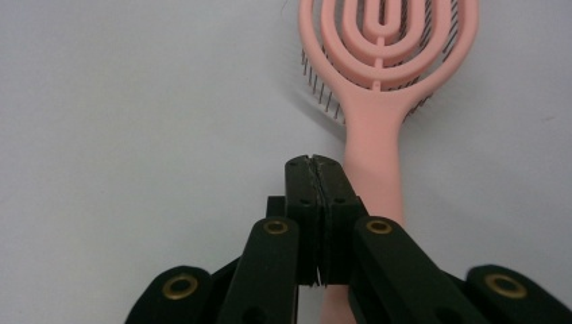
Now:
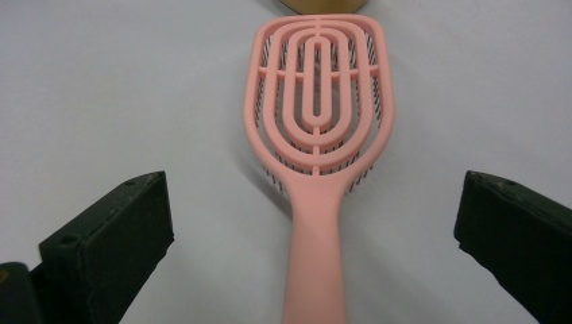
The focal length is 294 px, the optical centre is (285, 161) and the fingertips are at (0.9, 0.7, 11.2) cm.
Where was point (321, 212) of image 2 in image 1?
[383, 127]
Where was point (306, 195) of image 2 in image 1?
[365, 109]
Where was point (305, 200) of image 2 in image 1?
[363, 114]
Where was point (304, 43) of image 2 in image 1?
out of view
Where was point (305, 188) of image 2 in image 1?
[363, 102]
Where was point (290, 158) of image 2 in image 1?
[349, 69]
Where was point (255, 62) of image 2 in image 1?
out of view
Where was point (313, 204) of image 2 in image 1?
[373, 120]
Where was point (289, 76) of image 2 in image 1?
out of view
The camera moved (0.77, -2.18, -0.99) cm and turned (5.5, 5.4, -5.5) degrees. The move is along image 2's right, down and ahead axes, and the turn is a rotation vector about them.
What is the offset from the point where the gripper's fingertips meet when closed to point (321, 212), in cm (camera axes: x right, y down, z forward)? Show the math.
Match in image 1: (383, 127)
Lens distortion: small
With the camera's turn undone = (383, 127) rotated by (-5.5, -5.4, 5.5) degrees = (354, 164)
Disparity in y = 164 - 212 = -48 px
Pixels from centre = 164 - 161 = 3 px
Depth = (focal length * move down - pixels from centre * move ahead) / disparity = (294 * (-2.18) - 3 * (-0.99)) / (-48) = (-640.92 - (-2.97)) / (-48) = -637.95 / (-48) = 13.3 cm
Right of the camera = (x - centre x) * depth / focal length = (321 - 285) * 13.3 / 294 = 1.6 cm
Down from the camera = (y - centre y) * depth / focal length = (212 - 161) * 13.3 / 294 = 2.3 cm
Offset = (right, down, depth) - fingertips = (1.6, 2.3, 13.3) - (0.9, 0.7, 11.2) = (0.7, 1.6, 2.1) cm
If I closed now, would that point be between the fingertips? no
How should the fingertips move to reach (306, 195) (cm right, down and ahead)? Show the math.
Match in image 1: (365, 109)
Lens distortion: small
With the camera's turn undone = (365, 109) rotated by (-5.5, -5.4, 5.5) degrees = (338, 145)
Disparity in y = 145 - 195 = -50 px
Pixels from centre = 145 - 161 = -16 px
Depth = (focal length * move down - pixels from centre * move ahead) / disparity = (294 * (-2.18) - (-16) * (-0.99)) / (-50) = (-640.92 - 15.84) / (-50) = -656.76 / (-50) = 13.1 cm
Right of the camera = (x - centre x) * depth / focal length = (306 - 285) * 13.1 / 294 = 0.9 cm
Down from the camera = (y - centre y) * depth / focal length = (195 - 161) * 13.1 / 294 = 1.5 cm
Offset = (right, down, depth) - fingertips = (0.9, 1.5, 13.1) - (0.9, 0.7, 11.2) = (0.0, 0.8, 1.9) cm
If I closed now, would that point be between the fingertips? no
